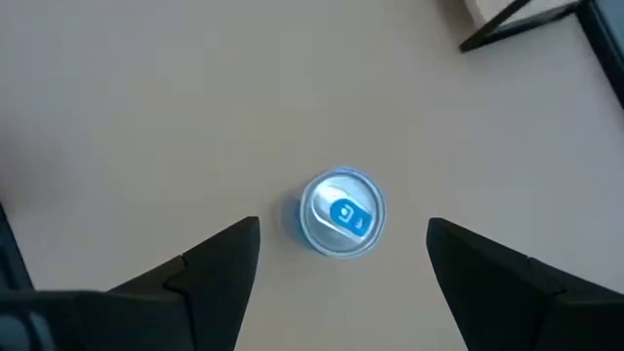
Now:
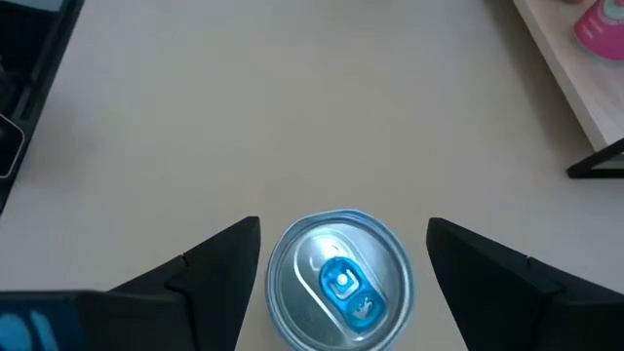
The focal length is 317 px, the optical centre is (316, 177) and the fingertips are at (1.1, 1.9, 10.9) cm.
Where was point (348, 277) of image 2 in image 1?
[347, 209]
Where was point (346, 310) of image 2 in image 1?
[350, 225]
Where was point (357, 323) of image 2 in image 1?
[358, 231]
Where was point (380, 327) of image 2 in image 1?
[373, 230]
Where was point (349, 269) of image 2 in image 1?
[346, 204]
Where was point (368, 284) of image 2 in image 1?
[359, 209]
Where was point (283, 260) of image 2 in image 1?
[306, 207]
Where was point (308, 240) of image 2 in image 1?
[318, 194]
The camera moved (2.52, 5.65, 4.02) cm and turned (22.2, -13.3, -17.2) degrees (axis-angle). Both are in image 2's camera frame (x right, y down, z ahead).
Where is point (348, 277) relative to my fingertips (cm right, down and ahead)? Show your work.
In image 1: (347, 209)
Lens distortion: small
Without the rotation = (347, 209) rotated by (-22.2, 13.3, 17.2) degrees = (400, 372)
Disparity in y = 372 - 277 = 95 px
Pixels from centre = 372 - 177 = 195 px
Depth = (focal length * move down - pixels from centre * move ahead) / disparity = (317 * 5.65 - 195 * 4.02) / 95 = (1791.05 - 783.9) / 95 = 1007.15 / 95 = 10.6 cm
Right of the camera = (x - centre x) * depth / focal length = (348 - 316) * 10.6 / 317 = 1.1 cm
Down from the camera = (y - centre y) * depth / focal length = (277 - 177) * 10.6 / 317 = 3.3 cm
From the fingertips = (right, down, depth) - fingertips = (1.1, 3.3, 10.6) - (1.1, 1.9, 10.9) = (0.0, 1.4, -0.3) cm
Would the fingertips close on that exact spot? maybe
